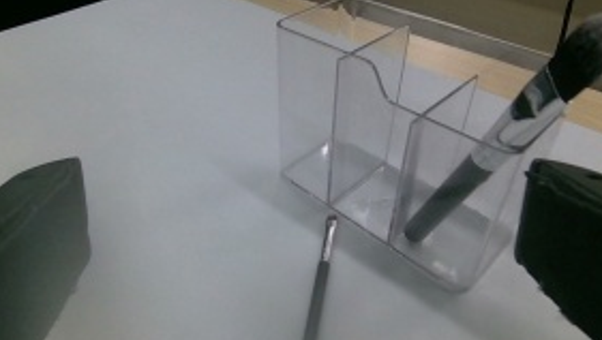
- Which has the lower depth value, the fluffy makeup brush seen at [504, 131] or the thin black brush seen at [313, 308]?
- The fluffy makeup brush.
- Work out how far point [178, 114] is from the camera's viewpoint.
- 345 millimetres.
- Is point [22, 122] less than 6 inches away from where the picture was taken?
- No.
